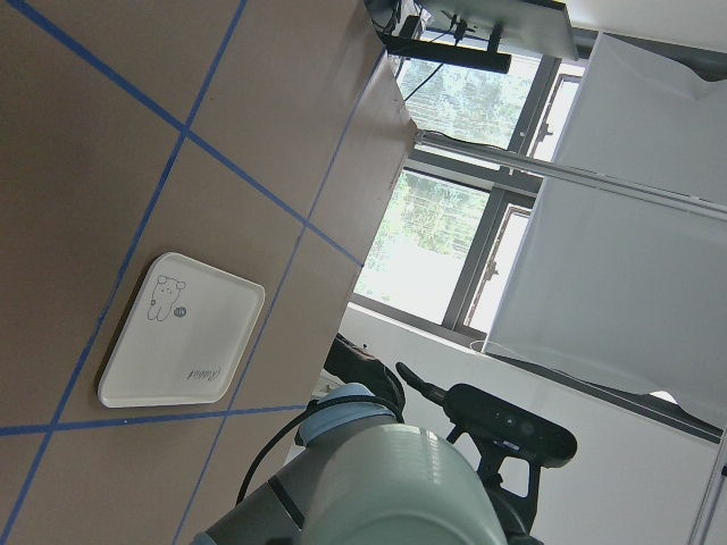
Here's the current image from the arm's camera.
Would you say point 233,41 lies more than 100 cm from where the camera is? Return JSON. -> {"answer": false}
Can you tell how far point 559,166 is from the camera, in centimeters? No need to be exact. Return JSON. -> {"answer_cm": 133}
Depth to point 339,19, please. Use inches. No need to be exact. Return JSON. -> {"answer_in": 36}
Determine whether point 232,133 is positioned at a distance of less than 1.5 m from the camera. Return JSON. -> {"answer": true}
